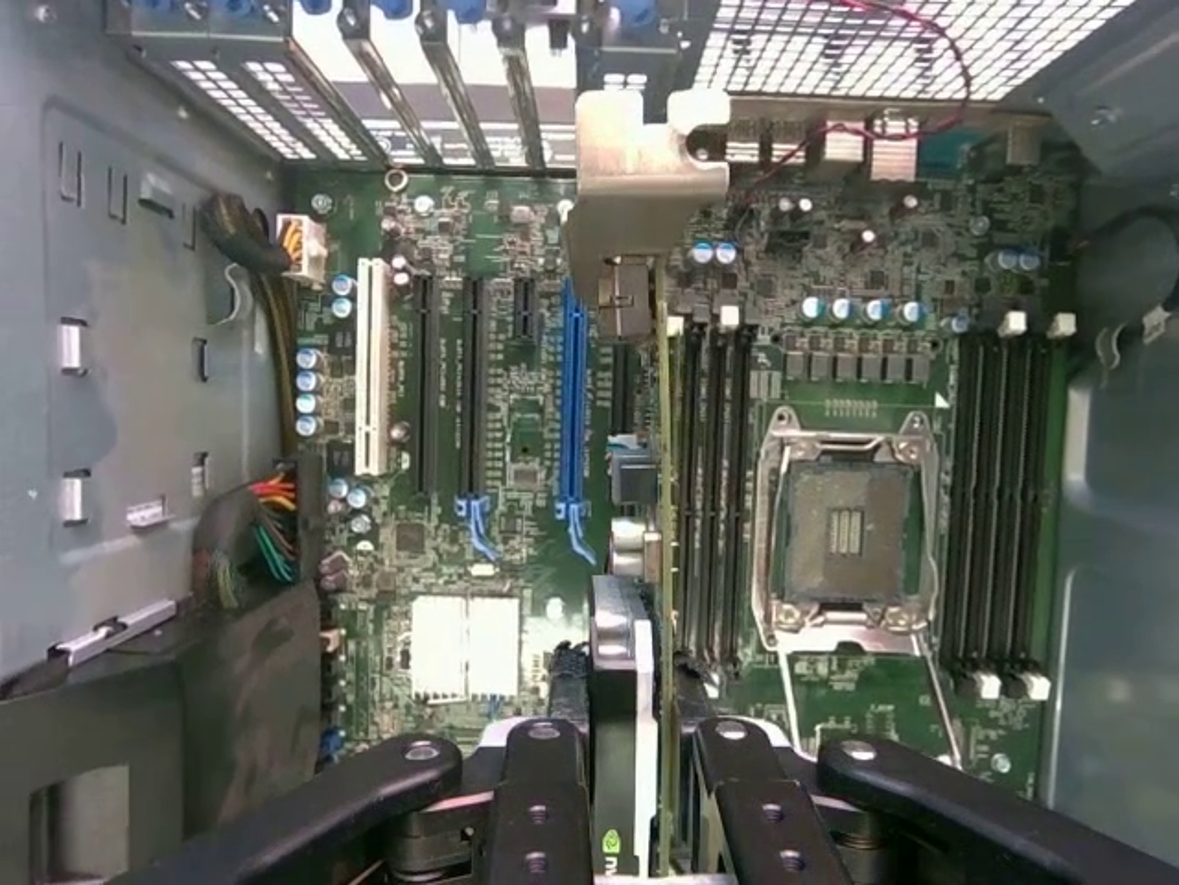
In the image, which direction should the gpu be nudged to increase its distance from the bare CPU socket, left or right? left
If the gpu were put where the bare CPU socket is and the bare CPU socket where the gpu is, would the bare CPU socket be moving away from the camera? no
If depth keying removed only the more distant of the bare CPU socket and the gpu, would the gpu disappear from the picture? no
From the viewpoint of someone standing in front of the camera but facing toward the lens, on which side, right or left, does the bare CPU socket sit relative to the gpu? left
